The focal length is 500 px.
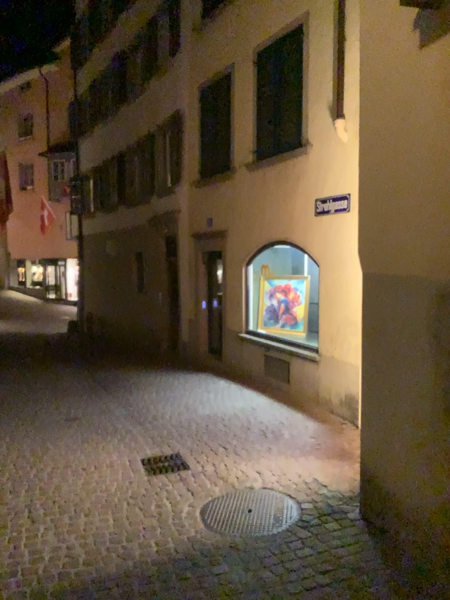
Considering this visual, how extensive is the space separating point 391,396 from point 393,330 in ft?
1.36

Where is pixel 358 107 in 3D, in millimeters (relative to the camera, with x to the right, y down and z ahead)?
(890, -1227, 3316)

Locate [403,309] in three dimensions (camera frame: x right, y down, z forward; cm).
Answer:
(107, 10, 301)

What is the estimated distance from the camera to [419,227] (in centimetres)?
283

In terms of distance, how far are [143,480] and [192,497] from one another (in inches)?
21.6

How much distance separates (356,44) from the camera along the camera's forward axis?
3.39 metres

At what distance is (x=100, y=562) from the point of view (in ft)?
9.80

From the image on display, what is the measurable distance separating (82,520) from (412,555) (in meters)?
2.17

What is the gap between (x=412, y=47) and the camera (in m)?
2.82

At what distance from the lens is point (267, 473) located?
14.1 feet

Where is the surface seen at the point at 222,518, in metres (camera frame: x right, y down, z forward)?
(-0.01, 1.58, 3.53)

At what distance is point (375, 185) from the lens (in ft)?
10.6

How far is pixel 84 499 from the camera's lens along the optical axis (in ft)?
12.6

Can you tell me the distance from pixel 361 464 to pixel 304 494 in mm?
626

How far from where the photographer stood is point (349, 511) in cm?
352

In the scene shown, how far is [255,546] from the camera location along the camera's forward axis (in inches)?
124
